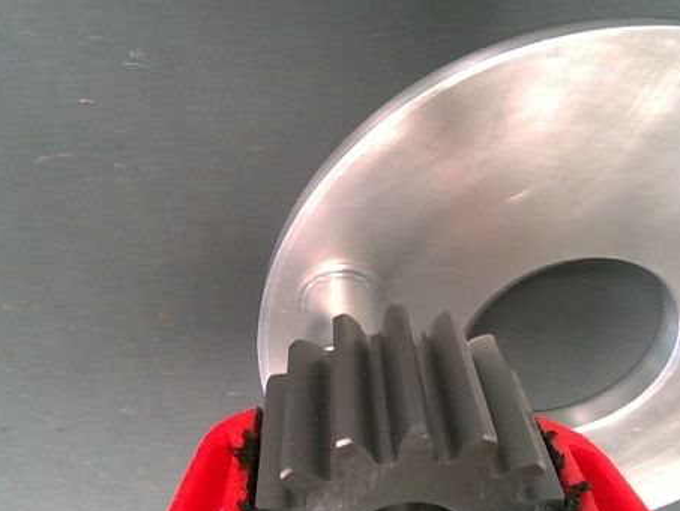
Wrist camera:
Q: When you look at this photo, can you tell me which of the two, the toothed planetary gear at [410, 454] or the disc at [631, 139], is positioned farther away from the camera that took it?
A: The disc
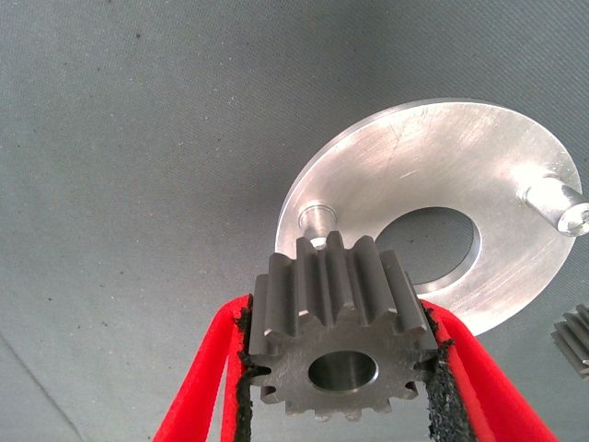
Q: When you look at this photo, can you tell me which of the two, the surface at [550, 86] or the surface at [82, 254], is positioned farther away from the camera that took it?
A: The surface at [82, 254]
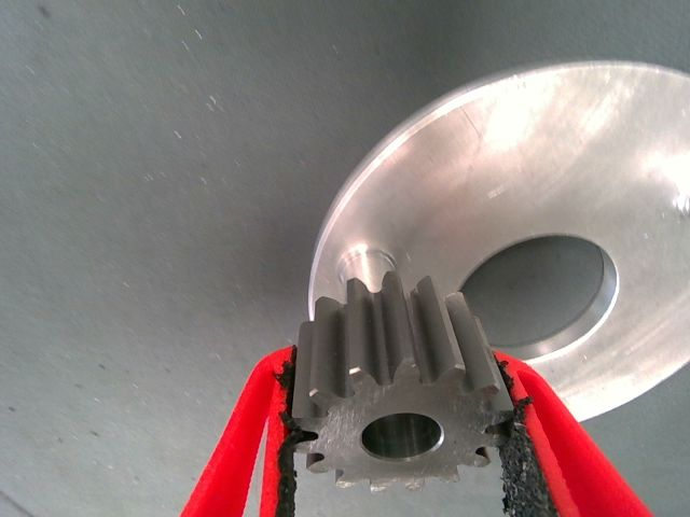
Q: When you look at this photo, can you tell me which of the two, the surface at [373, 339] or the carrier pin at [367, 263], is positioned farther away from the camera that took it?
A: The carrier pin at [367, 263]
